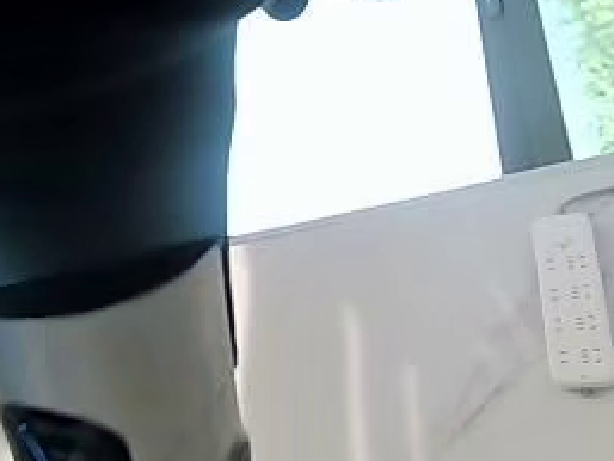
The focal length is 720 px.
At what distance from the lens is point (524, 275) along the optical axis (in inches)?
38.23

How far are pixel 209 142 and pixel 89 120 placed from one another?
0.038 ft

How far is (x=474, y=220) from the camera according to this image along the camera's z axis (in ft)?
3.394

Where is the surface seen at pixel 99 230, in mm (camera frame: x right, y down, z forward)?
(-16, 0, 55)

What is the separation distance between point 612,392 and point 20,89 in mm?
919

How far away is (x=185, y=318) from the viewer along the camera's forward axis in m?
0.064

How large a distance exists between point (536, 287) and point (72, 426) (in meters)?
0.948

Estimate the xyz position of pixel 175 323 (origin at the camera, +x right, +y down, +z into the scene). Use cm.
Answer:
(-1.1, 0.8, 6.3)

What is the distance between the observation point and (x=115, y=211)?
0.054m

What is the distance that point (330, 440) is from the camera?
97.5cm

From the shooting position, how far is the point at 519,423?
0.892 meters

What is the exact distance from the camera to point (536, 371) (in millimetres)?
912

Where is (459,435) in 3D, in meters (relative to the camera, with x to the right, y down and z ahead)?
(0.181, 0.243, 0.913)

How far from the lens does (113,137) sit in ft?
0.167

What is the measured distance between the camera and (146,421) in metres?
0.065
